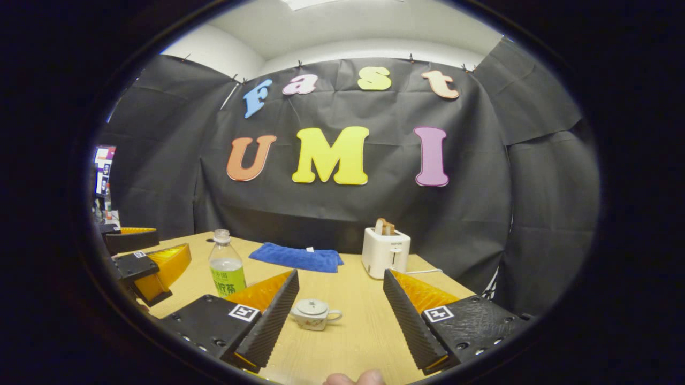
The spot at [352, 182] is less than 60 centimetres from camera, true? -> nope
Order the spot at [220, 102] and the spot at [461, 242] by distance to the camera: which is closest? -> the spot at [461, 242]
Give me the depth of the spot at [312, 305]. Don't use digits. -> twenty-two centimetres
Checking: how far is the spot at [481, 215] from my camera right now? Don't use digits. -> fifty-nine centimetres
